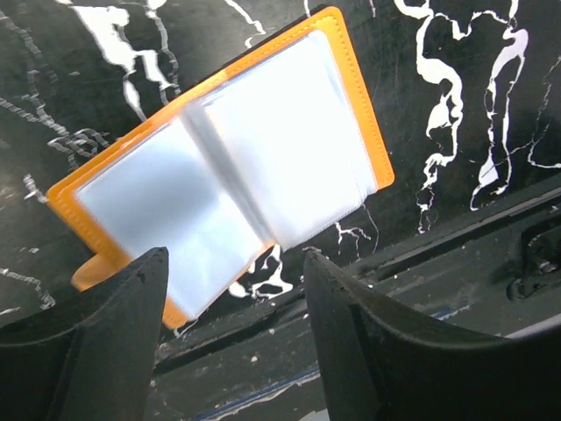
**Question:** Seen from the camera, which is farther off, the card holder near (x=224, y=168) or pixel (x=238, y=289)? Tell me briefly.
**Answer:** Pixel (x=238, y=289) is more distant.

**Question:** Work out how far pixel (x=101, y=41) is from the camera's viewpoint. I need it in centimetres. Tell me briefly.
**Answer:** 15.5 centimeters.

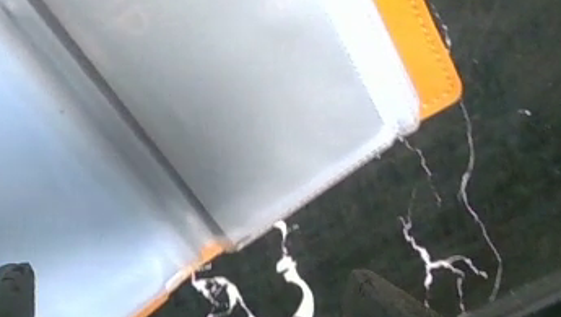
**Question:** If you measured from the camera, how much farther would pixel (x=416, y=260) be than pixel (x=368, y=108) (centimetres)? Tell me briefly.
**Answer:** Around 4.7 centimeters, I think.

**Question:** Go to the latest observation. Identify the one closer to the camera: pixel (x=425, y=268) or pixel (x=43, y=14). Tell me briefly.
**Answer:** I'd say pixel (x=43, y=14).

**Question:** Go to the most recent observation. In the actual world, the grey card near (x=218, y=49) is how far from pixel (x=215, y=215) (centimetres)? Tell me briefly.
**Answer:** Around 4.4 centimeters, point to point.

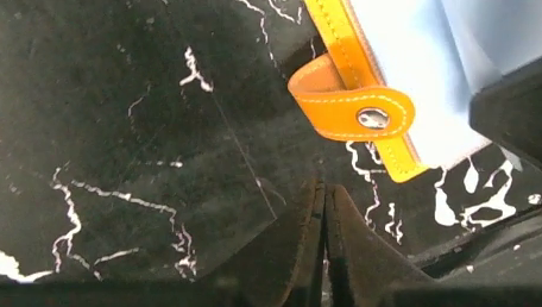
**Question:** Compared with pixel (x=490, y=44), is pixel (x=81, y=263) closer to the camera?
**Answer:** No

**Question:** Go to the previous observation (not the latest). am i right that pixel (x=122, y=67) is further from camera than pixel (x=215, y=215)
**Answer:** No

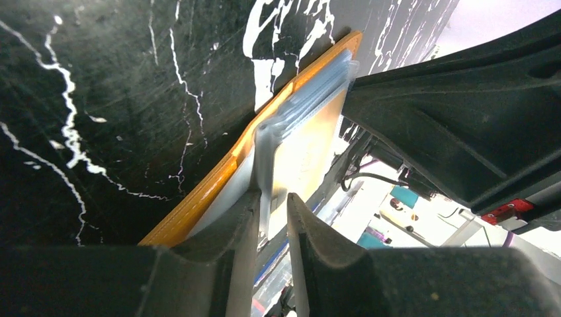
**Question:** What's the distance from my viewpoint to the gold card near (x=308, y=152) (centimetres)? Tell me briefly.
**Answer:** Somewhere near 14.7 centimeters.

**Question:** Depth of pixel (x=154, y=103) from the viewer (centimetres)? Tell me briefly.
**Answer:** Somewhere near 6.6 centimeters.

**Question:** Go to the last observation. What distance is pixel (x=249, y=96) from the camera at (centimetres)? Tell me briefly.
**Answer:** I'd say 9.9 centimeters.

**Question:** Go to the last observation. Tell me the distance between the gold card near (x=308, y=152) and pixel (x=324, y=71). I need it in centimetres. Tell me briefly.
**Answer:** The distance is about 4.1 centimeters.

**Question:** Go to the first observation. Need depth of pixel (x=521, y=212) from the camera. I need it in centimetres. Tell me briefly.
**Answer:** The depth is 28.8 centimeters.

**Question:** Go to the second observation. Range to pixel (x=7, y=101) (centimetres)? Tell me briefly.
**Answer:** I'd say 15.4 centimeters.

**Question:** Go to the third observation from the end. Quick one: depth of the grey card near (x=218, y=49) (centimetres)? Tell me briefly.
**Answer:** I'd estimate 16.5 centimeters.

